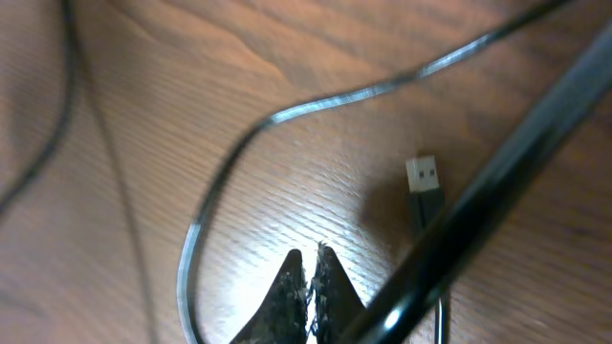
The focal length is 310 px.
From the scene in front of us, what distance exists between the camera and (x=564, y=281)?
0.355 feet

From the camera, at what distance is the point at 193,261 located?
157mm

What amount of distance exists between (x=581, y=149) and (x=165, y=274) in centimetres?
18.9

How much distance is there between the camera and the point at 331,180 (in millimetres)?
136

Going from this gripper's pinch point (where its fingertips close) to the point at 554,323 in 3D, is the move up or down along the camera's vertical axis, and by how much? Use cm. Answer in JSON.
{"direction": "down", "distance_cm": 1.9}

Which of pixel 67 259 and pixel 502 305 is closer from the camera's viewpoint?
pixel 502 305

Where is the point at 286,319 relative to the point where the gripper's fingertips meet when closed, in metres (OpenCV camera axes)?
(-0.003, -0.006, -0.035)

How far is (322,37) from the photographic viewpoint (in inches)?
5.46

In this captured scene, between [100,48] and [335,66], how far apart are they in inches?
5.68

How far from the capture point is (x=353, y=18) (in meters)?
0.135

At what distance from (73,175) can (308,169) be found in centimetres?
15.0

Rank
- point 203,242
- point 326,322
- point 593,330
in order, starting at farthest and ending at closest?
point 203,242, point 593,330, point 326,322

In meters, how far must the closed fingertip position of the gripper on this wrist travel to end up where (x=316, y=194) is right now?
0.050

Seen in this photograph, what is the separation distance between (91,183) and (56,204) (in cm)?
3.2

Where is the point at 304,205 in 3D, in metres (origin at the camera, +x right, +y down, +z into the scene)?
(0.001, 0.016, 0.139)

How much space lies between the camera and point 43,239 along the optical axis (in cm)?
19.3

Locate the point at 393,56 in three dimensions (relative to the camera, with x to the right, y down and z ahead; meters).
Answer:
(0.038, -0.047, 0.129)

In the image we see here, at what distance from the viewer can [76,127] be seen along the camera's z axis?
187mm

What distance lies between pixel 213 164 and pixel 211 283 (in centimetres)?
5.9

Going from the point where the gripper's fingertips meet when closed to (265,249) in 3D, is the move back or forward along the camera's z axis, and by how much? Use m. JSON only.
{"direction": "forward", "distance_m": 0.050}

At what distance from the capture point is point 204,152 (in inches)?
6.19

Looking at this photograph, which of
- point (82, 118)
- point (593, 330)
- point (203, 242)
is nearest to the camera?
point (593, 330)

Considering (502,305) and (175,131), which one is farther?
(175,131)

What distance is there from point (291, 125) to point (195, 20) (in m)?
0.079

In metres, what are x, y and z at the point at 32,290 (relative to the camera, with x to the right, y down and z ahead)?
(-0.172, 0.076, 0.195)

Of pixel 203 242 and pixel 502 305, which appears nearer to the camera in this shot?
pixel 502 305

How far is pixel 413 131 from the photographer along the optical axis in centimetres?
12.6
